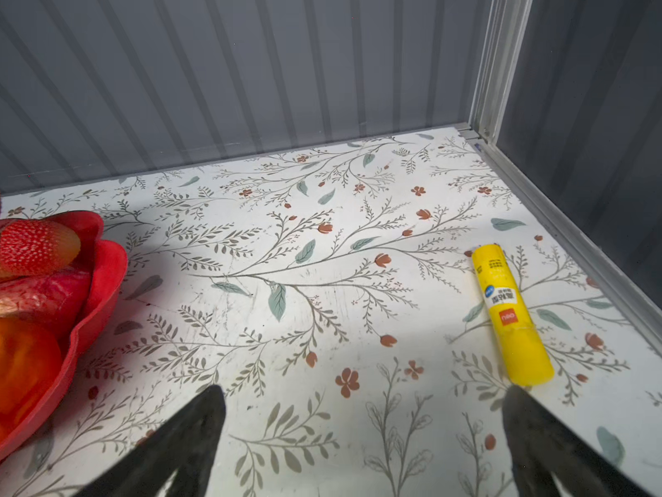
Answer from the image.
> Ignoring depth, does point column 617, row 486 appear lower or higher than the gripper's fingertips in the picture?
lower
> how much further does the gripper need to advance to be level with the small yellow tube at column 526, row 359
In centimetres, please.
5.9 cm
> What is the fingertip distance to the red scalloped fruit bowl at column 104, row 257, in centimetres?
25.2 cm
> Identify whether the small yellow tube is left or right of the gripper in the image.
right
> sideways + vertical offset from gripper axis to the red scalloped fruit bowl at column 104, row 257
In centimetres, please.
21.0 cm to the left / 2.5 cm down
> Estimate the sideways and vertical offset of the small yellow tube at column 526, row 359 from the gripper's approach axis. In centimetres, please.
10.1 cm to the right / 5.0 cm down
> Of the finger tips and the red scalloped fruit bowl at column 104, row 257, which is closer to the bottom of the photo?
the finger tips
